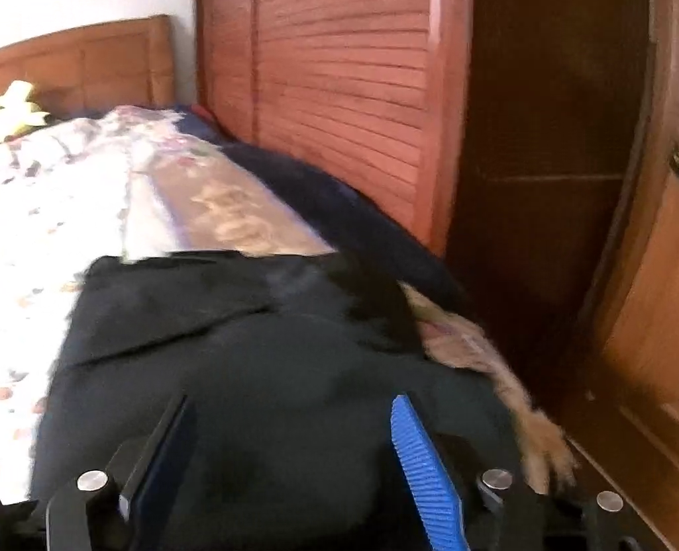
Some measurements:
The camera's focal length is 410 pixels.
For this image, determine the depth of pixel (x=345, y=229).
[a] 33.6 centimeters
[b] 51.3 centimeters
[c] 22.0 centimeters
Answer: [b] 51.3 centimeters
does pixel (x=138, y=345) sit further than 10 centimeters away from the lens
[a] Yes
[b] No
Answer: [a] Yes
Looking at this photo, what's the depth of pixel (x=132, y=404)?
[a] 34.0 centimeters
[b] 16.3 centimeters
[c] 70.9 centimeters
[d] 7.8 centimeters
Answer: [b] 16.3 centimeters
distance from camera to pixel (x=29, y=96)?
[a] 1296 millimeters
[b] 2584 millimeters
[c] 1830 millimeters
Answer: [a] 1296 millimeters
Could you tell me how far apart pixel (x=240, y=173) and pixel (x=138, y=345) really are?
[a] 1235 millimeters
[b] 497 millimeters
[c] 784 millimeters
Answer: [b] 497 millimeters
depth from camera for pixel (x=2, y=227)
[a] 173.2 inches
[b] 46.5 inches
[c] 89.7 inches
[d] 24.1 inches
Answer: [d] 24.1 inches
